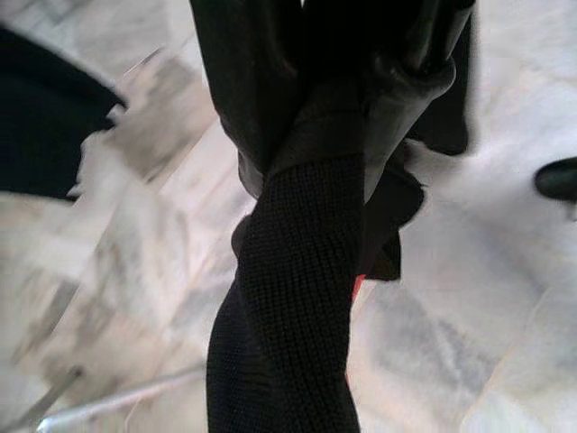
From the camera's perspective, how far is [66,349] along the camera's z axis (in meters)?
0.99

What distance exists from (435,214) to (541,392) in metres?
0.35

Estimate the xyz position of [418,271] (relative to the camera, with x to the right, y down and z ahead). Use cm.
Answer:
(24.9, 9.2, 68.3)

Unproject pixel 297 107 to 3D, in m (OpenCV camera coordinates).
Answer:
(0.002, -0.020, 0.064)

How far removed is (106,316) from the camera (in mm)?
947

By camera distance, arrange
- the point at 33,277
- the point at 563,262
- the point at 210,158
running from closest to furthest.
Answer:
the point at 563,262 < the point at 210,158 < the point at 33,277

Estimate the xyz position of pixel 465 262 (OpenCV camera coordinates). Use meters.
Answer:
(0.327, 0.074, 0.657)

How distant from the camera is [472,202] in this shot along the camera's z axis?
2.162 ft

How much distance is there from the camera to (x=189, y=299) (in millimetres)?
861

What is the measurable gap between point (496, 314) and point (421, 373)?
0.17m

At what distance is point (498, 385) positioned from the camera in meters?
0.63

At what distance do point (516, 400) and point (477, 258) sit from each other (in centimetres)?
25.0

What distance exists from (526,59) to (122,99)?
86.6cm

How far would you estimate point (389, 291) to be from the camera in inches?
27.50

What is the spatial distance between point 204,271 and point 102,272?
0.32 m

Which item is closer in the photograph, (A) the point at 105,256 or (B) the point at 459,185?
(B) the point at 459,185

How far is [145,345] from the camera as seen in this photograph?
2.933 ft

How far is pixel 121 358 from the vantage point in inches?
36.16

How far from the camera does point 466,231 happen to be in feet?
2.17

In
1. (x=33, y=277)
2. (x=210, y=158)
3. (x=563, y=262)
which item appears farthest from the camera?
(x=33, y=277)

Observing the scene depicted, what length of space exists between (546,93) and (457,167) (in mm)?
192

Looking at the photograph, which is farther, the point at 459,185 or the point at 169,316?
the point at 169,316

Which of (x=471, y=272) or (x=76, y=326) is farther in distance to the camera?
(x=76, y=326)
